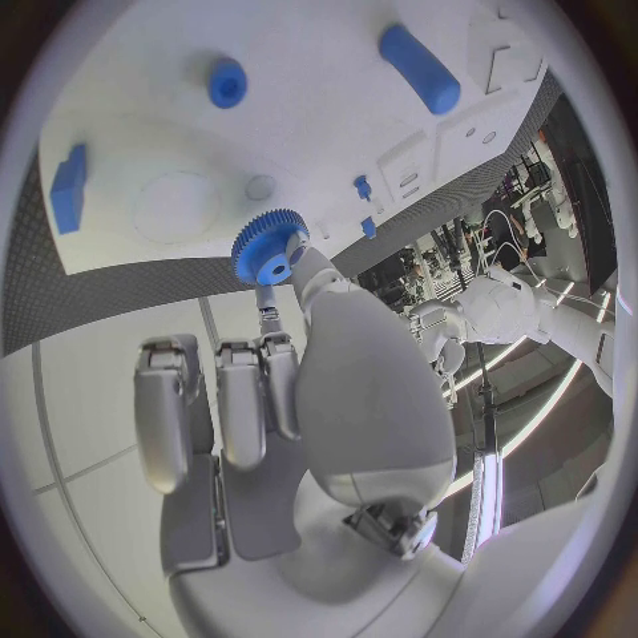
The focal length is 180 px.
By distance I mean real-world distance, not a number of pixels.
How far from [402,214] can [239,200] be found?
12.02 inches

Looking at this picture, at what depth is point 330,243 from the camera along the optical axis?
0.982 feet

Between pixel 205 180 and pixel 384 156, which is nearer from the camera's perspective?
pixel 205 180

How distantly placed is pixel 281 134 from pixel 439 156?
0.183 metres

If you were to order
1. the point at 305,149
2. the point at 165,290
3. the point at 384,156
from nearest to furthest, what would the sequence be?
the point at 305,149
the point at 384,156
the point at 165,290

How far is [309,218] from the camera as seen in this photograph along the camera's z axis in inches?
7.80

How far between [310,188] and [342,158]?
1.45 inches

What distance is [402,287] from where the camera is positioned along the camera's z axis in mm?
1644

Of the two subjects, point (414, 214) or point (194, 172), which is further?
point (414, 214)

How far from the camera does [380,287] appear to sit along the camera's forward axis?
1800mm

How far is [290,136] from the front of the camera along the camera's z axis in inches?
3.59

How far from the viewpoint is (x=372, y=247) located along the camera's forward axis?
443 mm

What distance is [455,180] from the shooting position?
8.66 inches

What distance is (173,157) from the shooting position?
6.4cm

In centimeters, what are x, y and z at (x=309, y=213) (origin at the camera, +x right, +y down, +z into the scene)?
(-0.4, -9.5, 18.8)

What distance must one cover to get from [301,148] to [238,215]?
72 mm

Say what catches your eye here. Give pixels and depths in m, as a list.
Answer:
- board (319, 133): 0.097 m

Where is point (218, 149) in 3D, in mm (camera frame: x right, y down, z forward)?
(-54, -79, 77)
